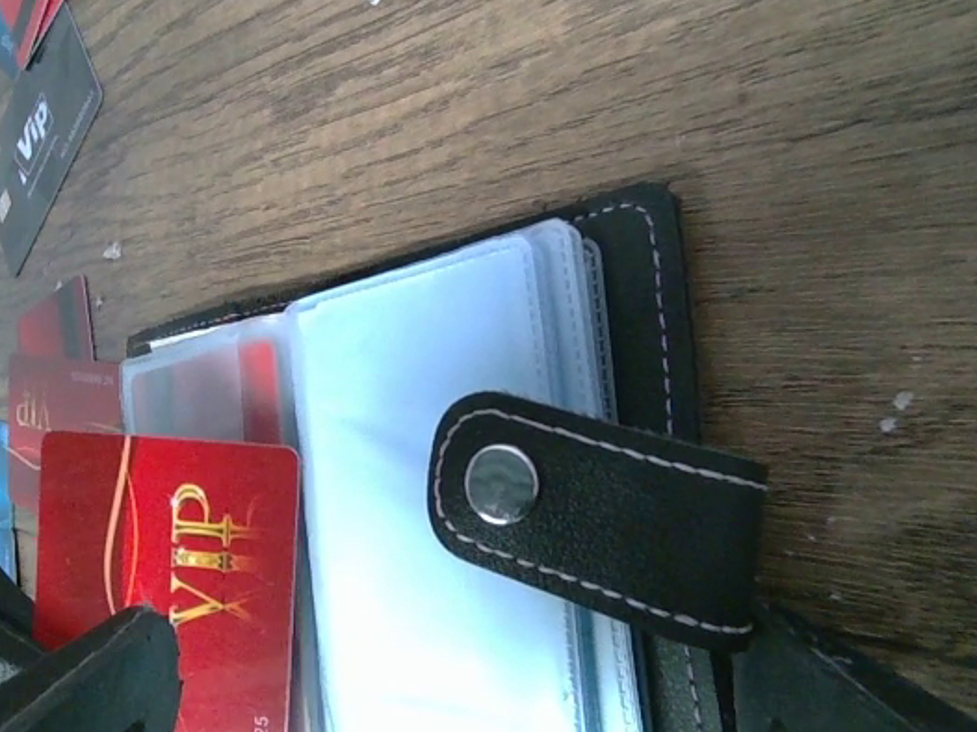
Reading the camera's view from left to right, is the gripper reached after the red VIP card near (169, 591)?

yes

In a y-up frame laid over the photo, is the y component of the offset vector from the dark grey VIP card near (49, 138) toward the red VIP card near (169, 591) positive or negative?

negative

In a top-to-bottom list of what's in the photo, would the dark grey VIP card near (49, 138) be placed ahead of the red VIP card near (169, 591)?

yes

